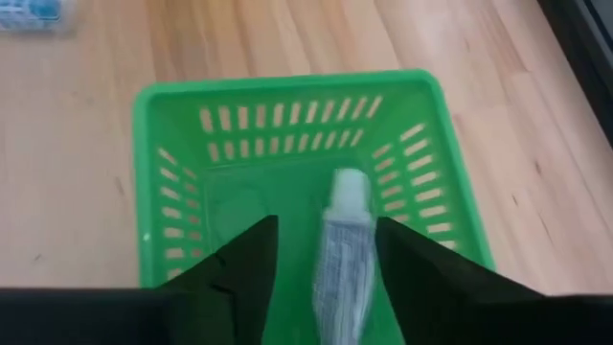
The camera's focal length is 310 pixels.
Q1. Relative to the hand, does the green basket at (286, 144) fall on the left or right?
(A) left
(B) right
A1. A

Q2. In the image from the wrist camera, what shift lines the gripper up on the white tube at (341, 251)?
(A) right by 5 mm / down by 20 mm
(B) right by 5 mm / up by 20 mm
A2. A

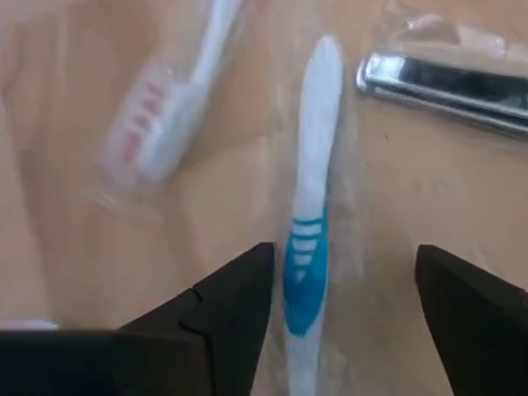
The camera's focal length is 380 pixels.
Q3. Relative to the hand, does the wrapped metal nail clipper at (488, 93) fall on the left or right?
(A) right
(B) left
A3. A

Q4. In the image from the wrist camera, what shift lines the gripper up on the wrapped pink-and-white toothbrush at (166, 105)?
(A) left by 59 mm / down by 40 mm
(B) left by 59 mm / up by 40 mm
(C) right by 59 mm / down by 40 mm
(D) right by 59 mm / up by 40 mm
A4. B

